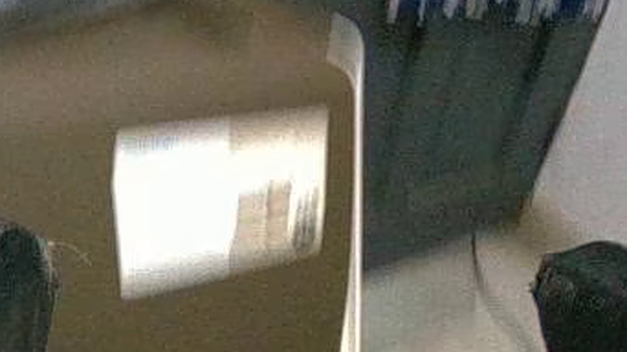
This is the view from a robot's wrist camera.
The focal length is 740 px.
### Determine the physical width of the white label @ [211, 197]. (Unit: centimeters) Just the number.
6.7

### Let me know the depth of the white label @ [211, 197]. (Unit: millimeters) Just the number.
305

